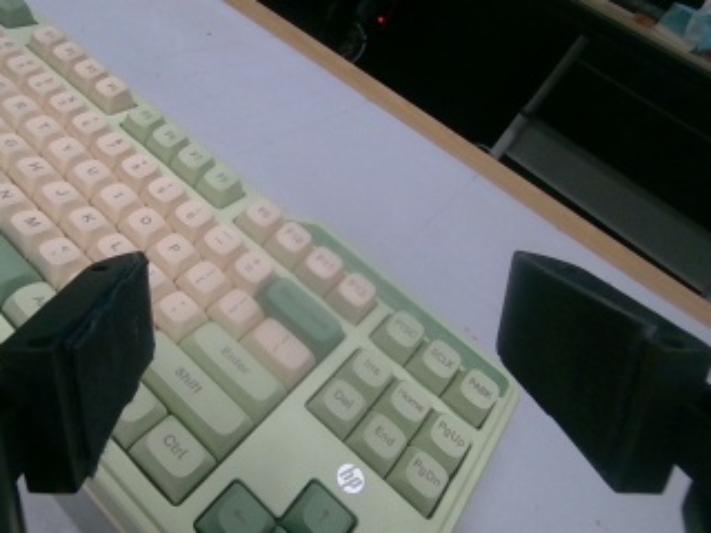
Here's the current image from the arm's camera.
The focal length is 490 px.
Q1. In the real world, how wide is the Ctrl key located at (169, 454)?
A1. ~2.1 cm

